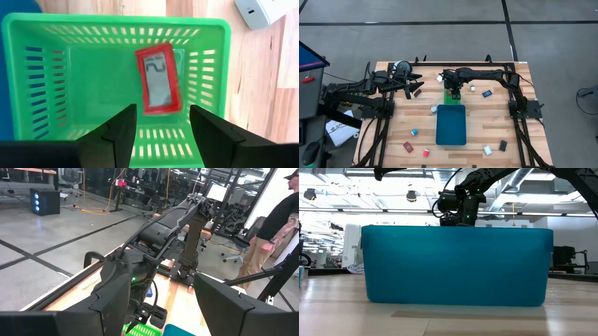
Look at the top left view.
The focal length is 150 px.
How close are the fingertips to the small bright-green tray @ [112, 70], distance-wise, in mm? 79
